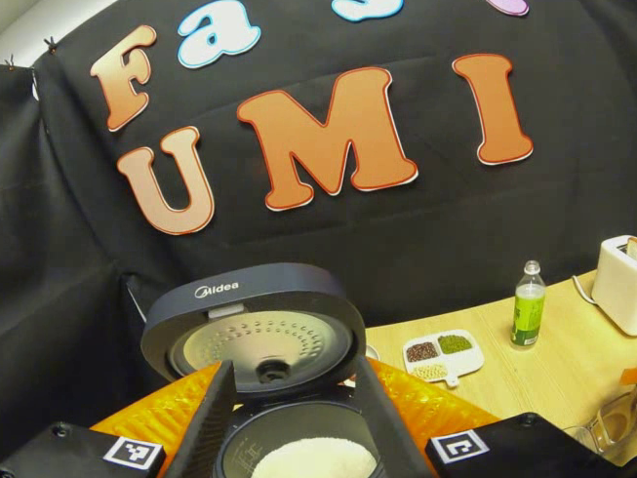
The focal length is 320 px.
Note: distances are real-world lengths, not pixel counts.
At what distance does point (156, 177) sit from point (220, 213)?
0.801 ft

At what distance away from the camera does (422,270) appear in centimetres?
76.3

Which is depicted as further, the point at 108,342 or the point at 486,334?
the point at 108,342

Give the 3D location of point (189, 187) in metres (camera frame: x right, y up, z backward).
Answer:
(-0.355, 0.162, -0.801)

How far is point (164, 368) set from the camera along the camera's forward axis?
0.936 ft

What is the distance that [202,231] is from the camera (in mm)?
849

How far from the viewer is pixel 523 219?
0.68 metres

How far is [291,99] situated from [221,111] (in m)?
0.19

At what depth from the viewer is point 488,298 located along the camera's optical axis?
76.7 centimetres

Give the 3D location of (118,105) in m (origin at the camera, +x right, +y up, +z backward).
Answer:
(-0.603, 0.469, -0.730)

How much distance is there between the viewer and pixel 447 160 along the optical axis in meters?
0.66

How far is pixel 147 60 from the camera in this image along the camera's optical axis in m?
0.67

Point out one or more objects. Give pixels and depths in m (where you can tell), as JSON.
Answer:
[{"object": "clear chopstick holder", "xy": [611, 429]}, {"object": "rice cooker", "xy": [284, 404], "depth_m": 0.388}]

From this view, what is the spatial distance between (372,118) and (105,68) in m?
0.85

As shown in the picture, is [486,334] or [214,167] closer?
[486,334]

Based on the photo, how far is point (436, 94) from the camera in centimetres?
61.2

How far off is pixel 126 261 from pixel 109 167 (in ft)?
1.26

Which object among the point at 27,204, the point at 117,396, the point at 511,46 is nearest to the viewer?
the point at 511,46
